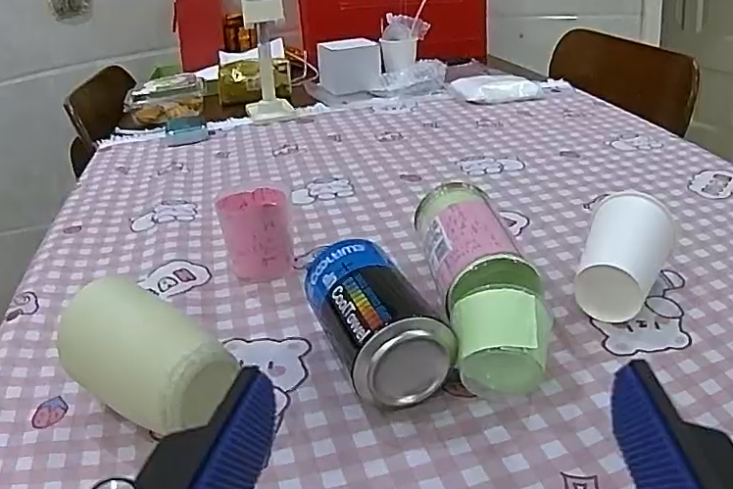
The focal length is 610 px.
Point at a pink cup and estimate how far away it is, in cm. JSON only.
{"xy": [255, 235], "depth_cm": 46.8}
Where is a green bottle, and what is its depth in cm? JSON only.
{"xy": [485, 289], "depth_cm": 36.8}
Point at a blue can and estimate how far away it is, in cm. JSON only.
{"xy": [377, 318], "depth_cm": 33.4}
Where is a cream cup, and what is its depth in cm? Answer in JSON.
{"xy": [142, 353], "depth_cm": 29.9}
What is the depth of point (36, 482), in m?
0.274
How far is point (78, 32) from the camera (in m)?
1.211
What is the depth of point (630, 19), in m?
1.708
